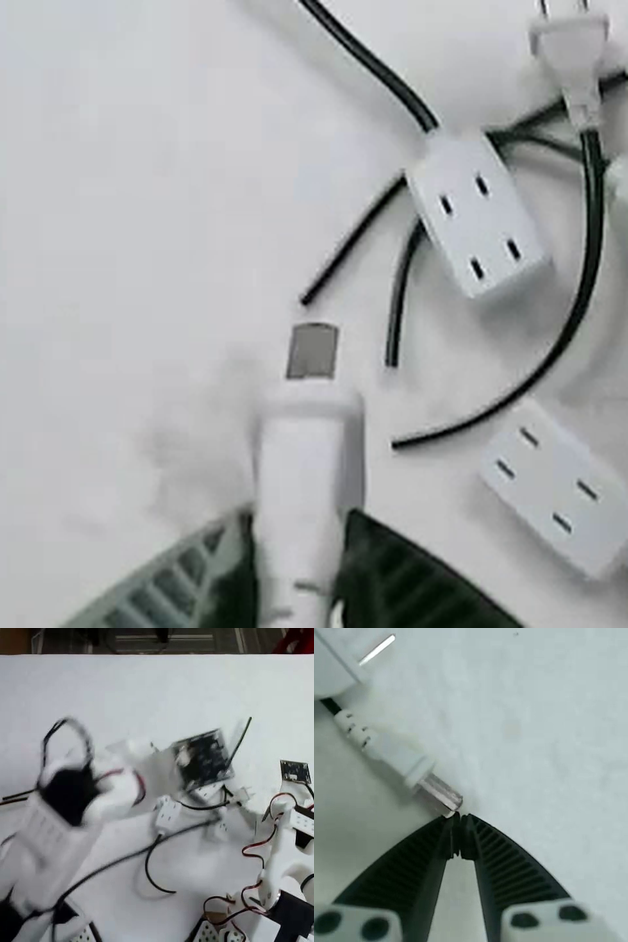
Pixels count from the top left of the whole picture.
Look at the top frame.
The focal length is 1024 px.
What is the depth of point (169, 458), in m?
0.365
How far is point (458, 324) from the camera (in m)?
0.329
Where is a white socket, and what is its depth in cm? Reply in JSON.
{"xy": [572, 488], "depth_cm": 30.3}
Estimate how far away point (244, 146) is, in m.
0.372
